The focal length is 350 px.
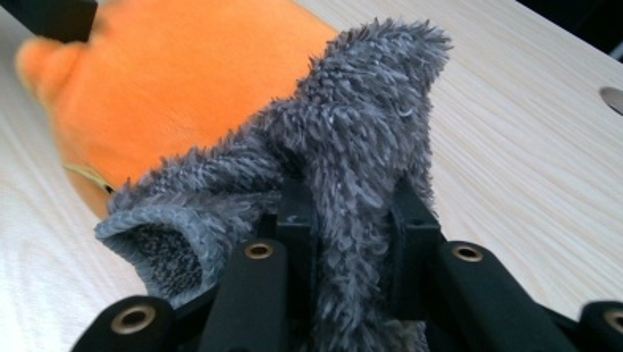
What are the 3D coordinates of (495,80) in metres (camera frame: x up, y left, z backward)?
(0.087, -0.166, -0.310)

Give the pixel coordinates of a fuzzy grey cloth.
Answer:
(354, 154)

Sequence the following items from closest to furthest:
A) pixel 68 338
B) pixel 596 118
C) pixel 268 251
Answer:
pixel 268 251
pixel 68 338
pixel 596 118

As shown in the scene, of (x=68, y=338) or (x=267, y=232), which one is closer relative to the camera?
(x=267, y=232)

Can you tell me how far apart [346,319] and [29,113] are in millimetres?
214

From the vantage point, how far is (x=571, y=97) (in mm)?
320

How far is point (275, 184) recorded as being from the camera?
0.093 m

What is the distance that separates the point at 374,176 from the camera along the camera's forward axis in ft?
0.265

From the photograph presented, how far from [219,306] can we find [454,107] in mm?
265

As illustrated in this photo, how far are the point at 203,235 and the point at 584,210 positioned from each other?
0.262 m

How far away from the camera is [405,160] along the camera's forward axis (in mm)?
85

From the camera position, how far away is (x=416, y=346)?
8.0cm

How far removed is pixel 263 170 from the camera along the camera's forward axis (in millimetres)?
92

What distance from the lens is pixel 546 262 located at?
204 mm

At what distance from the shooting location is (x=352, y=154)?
8.1 centimetres

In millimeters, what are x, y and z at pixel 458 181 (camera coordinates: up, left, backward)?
(-4, -97, -228)

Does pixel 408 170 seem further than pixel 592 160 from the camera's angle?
No
